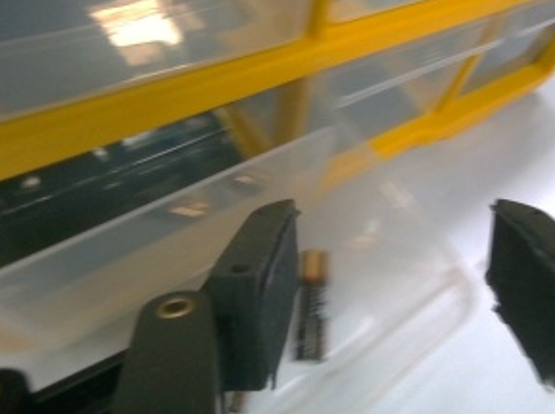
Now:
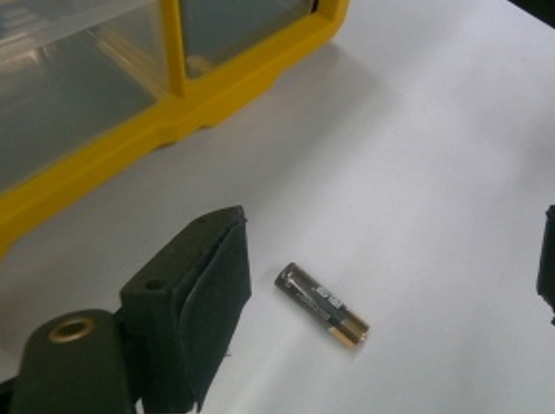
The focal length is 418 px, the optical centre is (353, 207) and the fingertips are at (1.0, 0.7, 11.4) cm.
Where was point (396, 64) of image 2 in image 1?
out of view
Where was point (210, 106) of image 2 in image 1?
[456, 124]
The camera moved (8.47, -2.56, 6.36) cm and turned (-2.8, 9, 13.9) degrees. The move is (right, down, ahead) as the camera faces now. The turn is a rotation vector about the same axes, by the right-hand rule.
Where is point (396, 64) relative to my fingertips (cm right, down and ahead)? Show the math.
In image 1: out of view, so can't triangulate
Estimated depth: about 31.6 cm
Right of the camera = (x - centre x) * depth / focal length = (396 - 353) * 31.6 / 418 = 3.3 cm
Down from the camera = (y - centre y) * depth / focal length = (64 - 207) * 31.6 / 418 = -10.8 cm
Offset = (right, down, depth) - fingertips = (3.3, -10.8, 31.6) - (1.0, 0.7, 11.4) = (2.3, -11.5, 20.2) cm
Between the fingers? no
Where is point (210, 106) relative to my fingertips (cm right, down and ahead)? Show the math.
In image 1: (456, 124)
Lens distortion: small
With the camera's turn undone = (456, 124) rotated by (2.8, -9, -13.9) degrees = (365, 90)
Disparity in x = 365 - 210 = 155 px
Pixels from centre = 365 - 353 = 12 px
Depth = (focal length * move right - pixels from centre * move ahead) / disparity = (418 * 8.47 - 12 * 6.36) / 155 = (3540.46 - 76.32) / 155 = 3464.14 / 155 = 22.3 cm
Right of the camera = (x - centre x) * depth / focal length = (210 - 353) * 22.3 / 418 = -7.6 cm
Down from the camera = (y - centre y) * depth / focal length = (106 - 207) * 22.3 / 418 = -5.4 cm
Offset = (right, down, depth) - fingertips = (-7.6, -5.4, 22.3) - (1.0, 0.7, 11.4) = (-8.6, -6.1, 10.9) cm
Between the fingers? no
